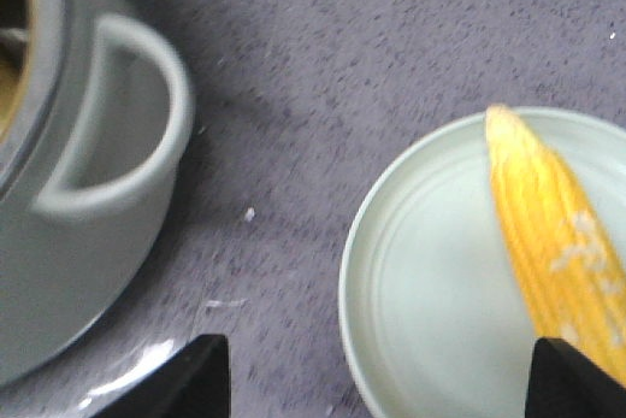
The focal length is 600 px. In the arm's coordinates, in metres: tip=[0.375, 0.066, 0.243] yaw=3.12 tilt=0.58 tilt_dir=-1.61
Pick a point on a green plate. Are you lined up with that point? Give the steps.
Green plate: at (435, 322)
Spot straight below the gripper: (372, 370)
Error right in the image: about 0.031 m
Error up in the image: about 0.024 m
Image right, in the arm's axes = (cos(yaw), sin(yaw)) = (cos(3.12), sin(3.12)) = (-1.000, 0.022)
Image up, in the arm's axes = (-sin(yaw), cos(yaw)) = (-0.022, -1.000)
Move = error right * image right + error up * image up = 0.031 * (-1.000, 0.022) + 0.024 * (-0.022, -1.000) = (-0.032, -0.023) m
Target = tip + move = (0.375, 0.066) + (-0.032, -0.023) = (0.343, 0.043) m
Length of the move = sqrt((-0.032)^2 + (-0.023)^2) = 0.039 m
Lined up (within 0.02 m)? 0.039 >= 0.02, so no
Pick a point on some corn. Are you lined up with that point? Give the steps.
Corn: at (582, 300)
Spot straight below the gripper: (372, 370)
Error right in the image: about 0.089 m
Error up in the image: about 0.032 m
Image right, in the arm's axes = (cos(yaw), sin(yaw)) = (cos(3.12), sin(3.12)) = (-1.000, 0.022)
Image up, in the arm's axes = (-sin(yaw), cos(yaw)) = (-0.022, -1.000)
Move = error right * image right + error up * image up = 0.089 * (-1.000, 0.022) + 0.032 * (-0.022, -1.000) = (-0.090, -0.030) m
Target = tip + move = (0.375, 0.066) + (-0.090, -0.030) = (0.285, 0.036) m
Length of the move = sqrt((-0.090)^2 + (-0.030)^2) = 0.095 m
Lined up (within 0.02 m)? 0.095 >= 0.02, so no
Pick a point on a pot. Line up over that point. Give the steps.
Pot: at (94, 137)
Spot straight below the gripper: (372, 370)
Error right in the image: about -0.096 m
Error up in the image: about 0.075 m
Image right, in the arm's axes = (cos(yaw), sin(yaw)) = (cos(3.12), sin(3.12)) = (-1.000, 0.022)
Image up, in the arm's axes = (-sin(yaw), cos(yaw)) = (-0.022, -1.000)
Move = error right * image right + error up * image up = -0.096 * (-1.000, 0.022) + 0.075 * (-0.022, -1.000) = (0.094, -0.077) m
Target = tip + move = (0.375, 0.066) + (0.094, -0.077) = (0.469, -0.011) m
Length of the move = sqrt(0.094^2 + (-0.077)^2) = 0.122 m
Lined up already (within 0.02 m)? 0.122 >= 0.02, so no
